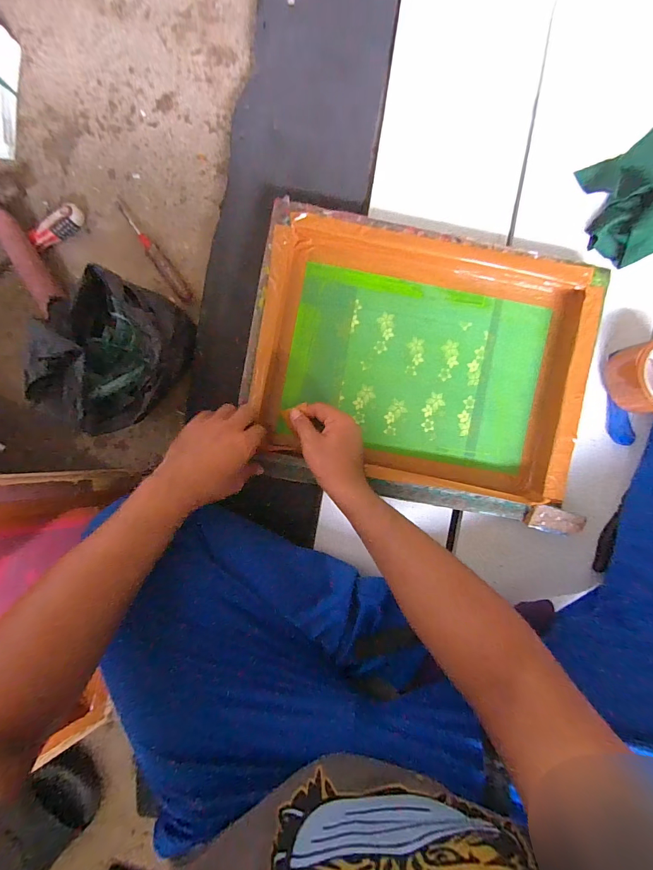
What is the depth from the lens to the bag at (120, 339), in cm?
44.5
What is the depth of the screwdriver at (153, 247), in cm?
50.5
